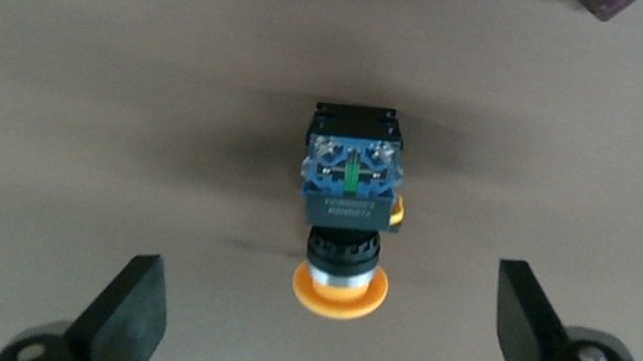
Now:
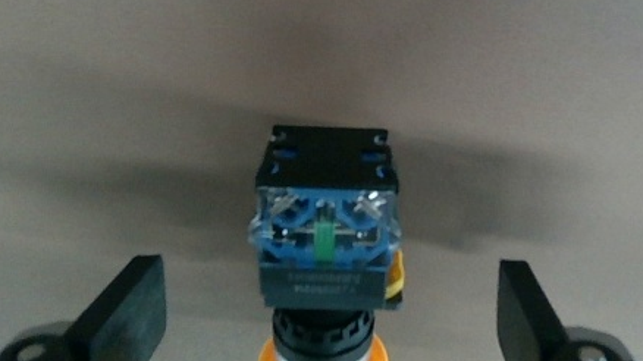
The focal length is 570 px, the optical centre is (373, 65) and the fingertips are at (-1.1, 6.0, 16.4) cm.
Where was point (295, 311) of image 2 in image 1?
[327, 230]
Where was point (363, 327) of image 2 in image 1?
[372, 247]
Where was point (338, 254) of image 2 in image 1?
[359, 187]
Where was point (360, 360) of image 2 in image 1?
[369, 272]
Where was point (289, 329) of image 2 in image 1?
[321, 244]
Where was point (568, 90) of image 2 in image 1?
[521, 86]
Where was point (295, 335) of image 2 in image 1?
[325, 248]
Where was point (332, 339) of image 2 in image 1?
[351, 252]
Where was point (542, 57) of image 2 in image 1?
[503, 62]
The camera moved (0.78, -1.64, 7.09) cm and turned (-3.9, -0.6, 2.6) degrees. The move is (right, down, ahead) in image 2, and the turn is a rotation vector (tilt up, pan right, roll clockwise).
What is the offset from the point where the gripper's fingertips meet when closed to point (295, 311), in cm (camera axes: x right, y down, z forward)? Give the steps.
Match in image 1: (327, 230)
Lens distortion: small
Corrected for the turn = (327, 230) rotated by (3.9, 0.6, -2.6) degrees = (340, 190)
Parallax in y = 190 − 311 = -121 px
Pixels from centre = 190 − 65 = 125 px
Depth = (focal length × move down − pixels from centre × move ahead) / parallax = (570 × (-1.64) − 125 × 7.09) / (-121) = (-934.8 − 886.25) / (-121) = -1821.05 / (-121) = 15.0 cm
Right of the camera = (x − centre x) × depth / focal length = (295 − 373) × 15.0 / 570 = -2.1 cm
Down from the camera = (y − centre y) × depth / focal length = (311 − 65) × 15.0 / 570 = 6.5 cm
Offset = (right, down, depth) − fingertips = (-2.1, 6.5, 15.0) − (-1.1, 6.0, 16.4) = (-1.0, 0.5, -1.4) cm
Would the fingertips close on that exact spot? yes
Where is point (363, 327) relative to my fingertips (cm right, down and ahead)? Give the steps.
Match in image 1: (372, 247)
Lens distortion: small
Corrected for the turn = (372, 247) rotated by (3.9, 0.6, -2.6) degrees = (385, 205)
Parallax in y = 205 − 327 = -122 px
Pixels from centre = 205 − 65 = 140 px
Depth = (focal length × move down − pixels from centre × move ahead) / parallax = (570 × (-1.64) − 140 × 7.09) / (-122) = (-934.8 − 992.6) / (-122) = -1927.4 / (-122) = 15.8 cm
Right of the camera = (x − centre x) × depth / focal length = (363 − 373) × 15.8 / 570 = -0.3 cm
Down from the camera = (y − centre y) × depth / focal length = (327 − 65) × 15.8 / 570 = 7.3 cm
Offset = (right, down, depth) − fingertips = (-0.3, 7.3, 15.8) − (-1.1, 6.0, 16.4) = (0.8, 1.3, -0.6) cm
Would the fingertips close on that exact spot? maybe
